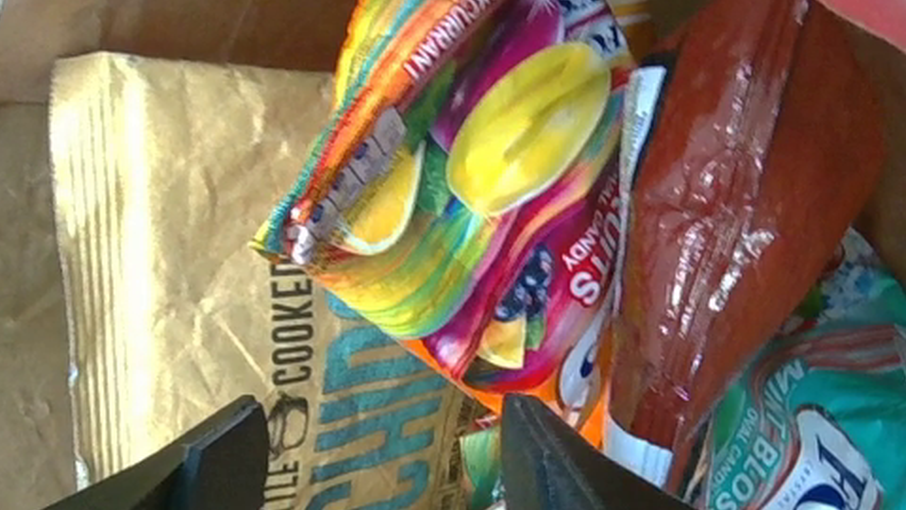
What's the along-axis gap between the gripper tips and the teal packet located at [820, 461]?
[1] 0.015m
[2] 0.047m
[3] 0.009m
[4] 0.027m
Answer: 4
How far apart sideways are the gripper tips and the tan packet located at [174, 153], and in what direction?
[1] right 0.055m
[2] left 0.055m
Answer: 2
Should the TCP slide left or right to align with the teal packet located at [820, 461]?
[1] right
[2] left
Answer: 1
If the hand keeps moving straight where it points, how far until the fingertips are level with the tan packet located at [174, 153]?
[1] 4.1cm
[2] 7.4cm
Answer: 2
